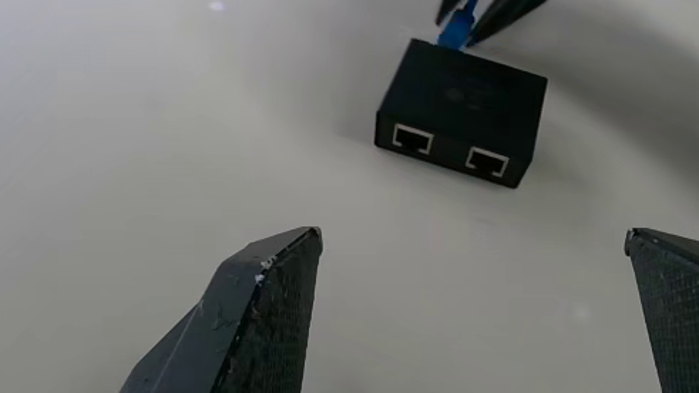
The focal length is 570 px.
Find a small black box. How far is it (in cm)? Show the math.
Pixel: (457, 111)
Endpoints: (389, 89), (536, 135)
Size in the image = sqrt((536 - 389)**2 + (135 - 89)**2) = 154 px
Physical size ~ 5.4 cm
Distance from the camera = focal length * physical size / size in the image = 570 * 5.4 / 154 = 20.0 cm
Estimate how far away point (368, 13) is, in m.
0.238
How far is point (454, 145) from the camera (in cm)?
19.3
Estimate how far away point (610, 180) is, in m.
0.211
